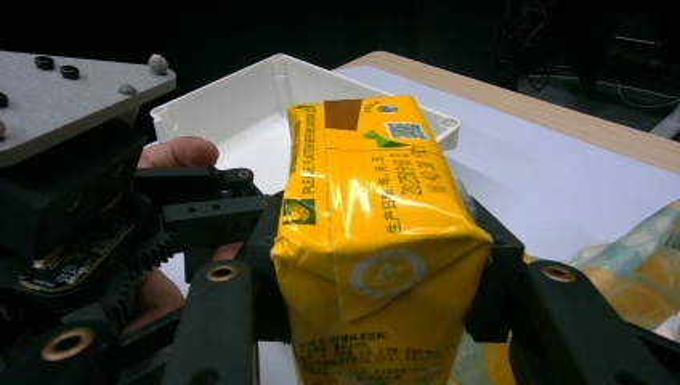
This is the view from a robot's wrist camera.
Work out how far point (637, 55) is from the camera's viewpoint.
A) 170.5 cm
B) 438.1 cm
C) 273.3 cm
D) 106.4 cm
A
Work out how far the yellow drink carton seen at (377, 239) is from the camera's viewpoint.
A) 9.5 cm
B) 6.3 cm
B
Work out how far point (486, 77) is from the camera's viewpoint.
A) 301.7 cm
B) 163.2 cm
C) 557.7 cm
B
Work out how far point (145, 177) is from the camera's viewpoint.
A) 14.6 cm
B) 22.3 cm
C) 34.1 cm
A
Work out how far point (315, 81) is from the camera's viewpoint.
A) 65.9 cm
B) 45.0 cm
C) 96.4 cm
B
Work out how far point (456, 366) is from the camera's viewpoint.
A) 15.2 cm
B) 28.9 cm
A
